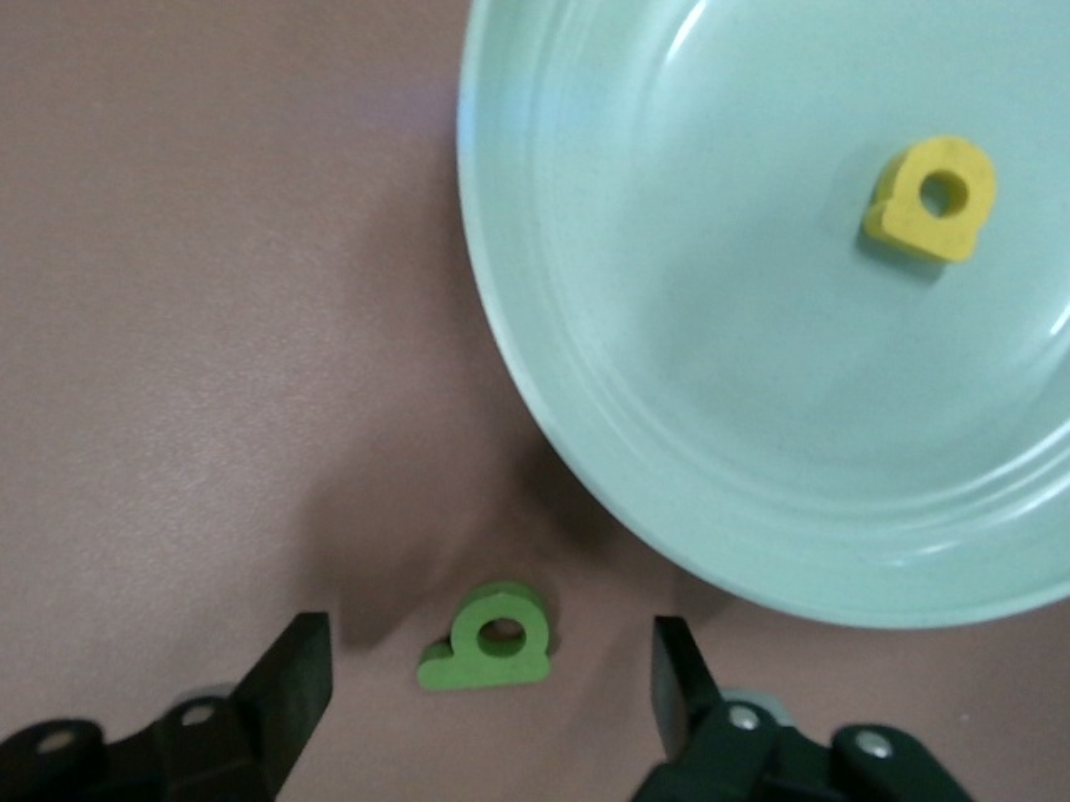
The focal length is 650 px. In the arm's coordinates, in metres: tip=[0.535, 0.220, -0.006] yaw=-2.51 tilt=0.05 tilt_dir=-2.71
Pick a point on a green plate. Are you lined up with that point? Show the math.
Green plate: at (701, 335)
Where the gripper would land: (496, 638)
Error right in the image ≈ 0.049 m
Error up in the image ≈ 0.076 m
Image right, in the arm's axes = (cos(yaw), sin(yaw)) = (cos(-2.51), sin(-2.51)) = (-0.807, -0.590)
Image up, in the arm's axes = (-sin(yaw), cos(yaw)) = (0.590, -0.807)
Move = error right × image right + error up × image up = 0.049 × (-0.807, -0.590) + 0.076 × (0.590, -0.807) = (0.005, -0.090) m
Target = tip + move = (0.535, 0.220) + (0.005, -0.090) = (0.540, 0.130) m
Length of the move = √(0.005² + (-0.090)²) = 0.090 m
Lined up (within 0.02 m)? 0.090 ≥ 0.02, so no
